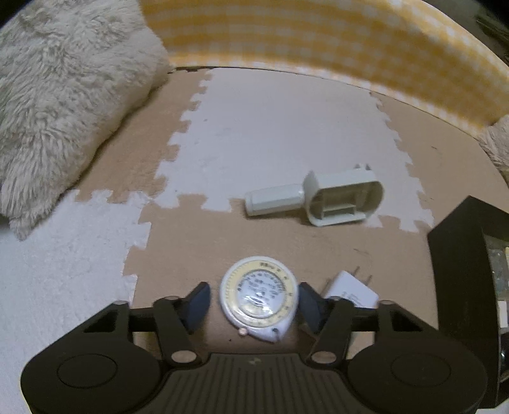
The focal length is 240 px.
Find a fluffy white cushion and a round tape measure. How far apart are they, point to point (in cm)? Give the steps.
Fluffy white cushion: at (66, 119), depth ≈ 15.5 cm
Round tape measure: at (258, 292), depth ≈ 14.9 cm
Gap in the image plane ≈ 23.5 cm
Depth gap = 15.5 - 14.9 = 0.6 cm
Straight-line distance = √(gap in the image plane² + depth gap²) = √(23.5² + 0.6²) = 23.5 cm
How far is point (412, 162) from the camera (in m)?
0.25
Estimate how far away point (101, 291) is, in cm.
15.6
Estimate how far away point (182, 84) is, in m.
0.30
